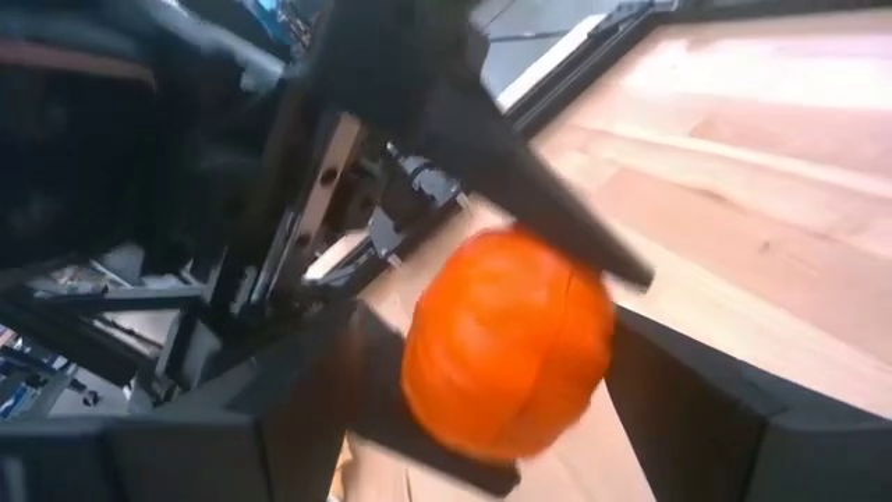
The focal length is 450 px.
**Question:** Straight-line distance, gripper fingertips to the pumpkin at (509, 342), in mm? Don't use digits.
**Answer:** seventeen millimetres

